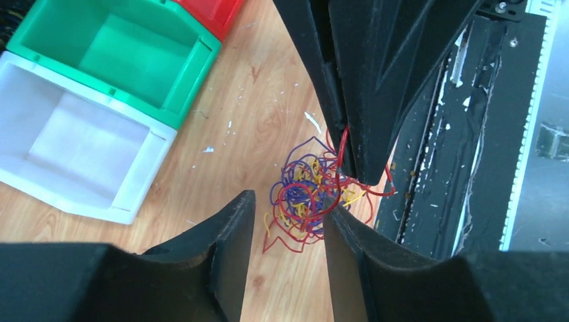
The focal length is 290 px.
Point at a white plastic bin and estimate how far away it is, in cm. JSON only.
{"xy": [86, 147], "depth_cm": 36.4}
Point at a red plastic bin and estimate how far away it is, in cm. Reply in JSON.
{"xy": [214, 21], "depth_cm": 34.2}
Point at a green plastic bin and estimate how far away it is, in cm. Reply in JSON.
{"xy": [131, 47], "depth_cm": 38.2}
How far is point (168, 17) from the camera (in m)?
0.324
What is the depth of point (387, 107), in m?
0.096
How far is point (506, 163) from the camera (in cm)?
36.7
